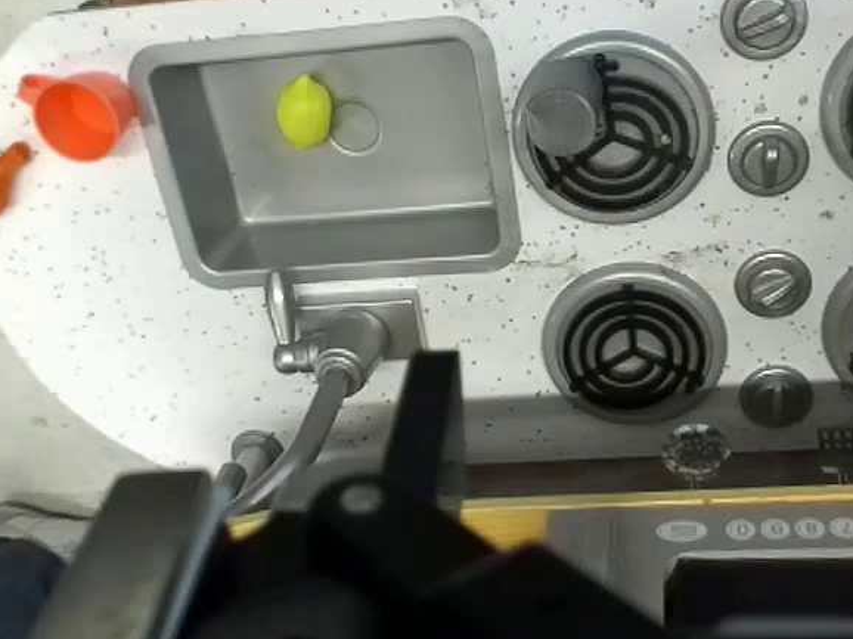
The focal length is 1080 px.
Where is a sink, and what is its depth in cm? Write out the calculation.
Position in the image: (415, 161)
Opposite edges: (156, 174), (507, 140)
Size in the image = sqrt((507 - 156)**2 + (174 - 140)**2) = 353 px
Physical size ~ 24.5 cm
Distance from the camera = focal length * physical size / size in the image = 1080 * 24.5 / 353 = 75.0 cm
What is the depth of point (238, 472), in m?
0.81
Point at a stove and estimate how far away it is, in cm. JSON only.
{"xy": [689, 245], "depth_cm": 74.3}
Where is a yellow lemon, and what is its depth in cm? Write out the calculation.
Position in the image: (303, 112)
Opposite edges: (304, 76), (304, 149)
Size in the image = 149 - 76 = 73 px
Physical size ~ 5.3 cm
Distance from the camera = focal length * physical size / size in the image = 1080 * 5.3 / 73 = 78.4 cm
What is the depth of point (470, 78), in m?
0.77
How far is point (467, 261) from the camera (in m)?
0.76
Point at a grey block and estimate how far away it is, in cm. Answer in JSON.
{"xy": [561, 112], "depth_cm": 62.6}
